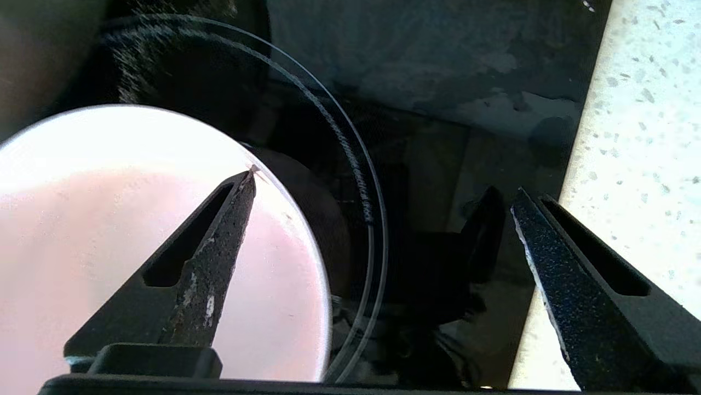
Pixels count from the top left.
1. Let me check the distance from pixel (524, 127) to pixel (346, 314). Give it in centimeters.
10.9 cm
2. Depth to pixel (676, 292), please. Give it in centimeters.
14.9 cm
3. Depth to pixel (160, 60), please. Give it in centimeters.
15.4 cm
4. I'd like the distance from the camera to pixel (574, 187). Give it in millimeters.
148 mm
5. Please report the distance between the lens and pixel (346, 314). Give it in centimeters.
15.5 cm
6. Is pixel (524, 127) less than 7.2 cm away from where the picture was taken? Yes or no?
No
